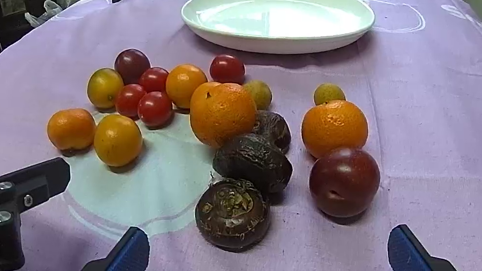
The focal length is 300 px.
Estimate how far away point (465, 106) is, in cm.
24.9
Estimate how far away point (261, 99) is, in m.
0.231
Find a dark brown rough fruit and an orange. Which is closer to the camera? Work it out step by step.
Dark brown rough fruit: pixel (232, 211), depth ≈ 15.4 cm
Orange: pixel (331, 126), depth ≈ 18.4 cm
Depths: 15.4 < 18.4
Answer: dark brown rough fruit
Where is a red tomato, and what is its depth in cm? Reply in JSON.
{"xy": [153, 109], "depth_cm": 22.4}
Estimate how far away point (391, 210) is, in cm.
17.2
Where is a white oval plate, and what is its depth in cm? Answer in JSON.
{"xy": [258, 17], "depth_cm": 39.9}
